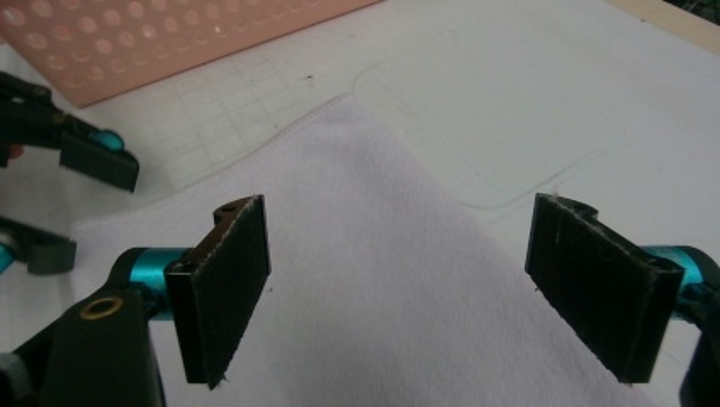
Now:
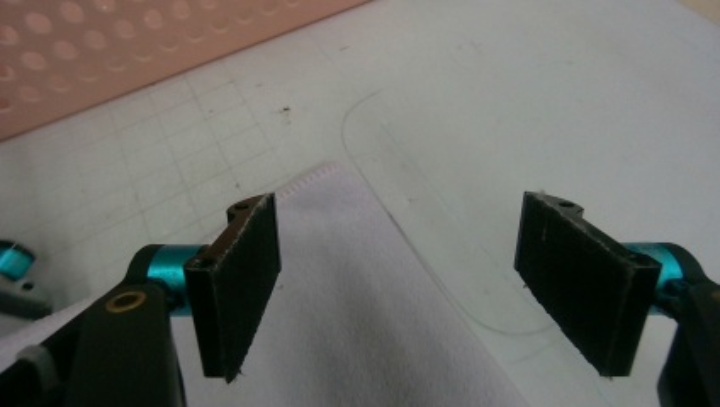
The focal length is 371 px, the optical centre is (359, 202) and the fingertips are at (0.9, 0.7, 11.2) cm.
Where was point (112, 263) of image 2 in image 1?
[183, 178]
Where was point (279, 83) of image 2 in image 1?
[303, 60]
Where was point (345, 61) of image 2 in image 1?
[353, 44]
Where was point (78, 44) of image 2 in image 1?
[136, 35]
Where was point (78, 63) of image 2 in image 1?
[134, 50]
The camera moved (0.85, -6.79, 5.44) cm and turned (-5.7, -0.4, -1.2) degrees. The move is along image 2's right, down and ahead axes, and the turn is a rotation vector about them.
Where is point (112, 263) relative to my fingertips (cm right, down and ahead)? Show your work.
Match in image 1: (183, 178)
Lens distortion: small
Corrected for the turn = (183, 178) rotated by (5.7, 0.4, 1.2) degrees = (185, 137)
Disparity in y = 137 − 263 = -126 px
Pixels from centre = 137 − 202 = -65 px
Depth = (focal length × move down − pixels from centre × move ahead) / disparity = (371 × (-6.79) − (-65) × 5.44) / (-126) = (-2519.09 − (-353.6)) / (-126) = -2165.49 / (-126) = 17.2 cm
Right of the camera ≈ -11.6 cm
Down from the camera ≈ 2.9 cm
Offset = (right, down, depth) − fingertips = (-11.6, 2.9, 17.2) − (0.9, 0.7, 11.2) = (-12.5, 2.2, 6.0) cm
Would the fingertips close on that exact spot? no
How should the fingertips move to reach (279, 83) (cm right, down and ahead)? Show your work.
Match in image 1: (303, 60)
Lens distortion: small
Corrected for the turn = (303, 60) rotated by (5.7, 0.4, 1.2) degrees = (307, 15)
Disparity in y = 15 − 83 = -68 px
Pixels from centre = 15 − 202 = -187 px
Depth = (focal length × move down − pixels from centre × move ahead) / disparity = (371 × (-6.79) − (-187) × 5.44) / (-68) = (-2519.09 − (-1017.28)) / (-68) = -1501.81 / (-68) = 22.1 cm
Right of the camera = (x − centre x) × depth / focal length = (279 − 359) × 22.1 / 371 = -4.8 cm
Down from the camera = (y − centre y) × depth / focal length = (83 − 202) × 22.1 / 371 = -7.1 cm
Offset = (right, down, depth) − fingertips = (-4.8, -7.1, 22.1) − (0.9, 0.7, 11.2) = (-5.7, -7.8, 10.9) cm
Would the fingertips close on that exact spot? no
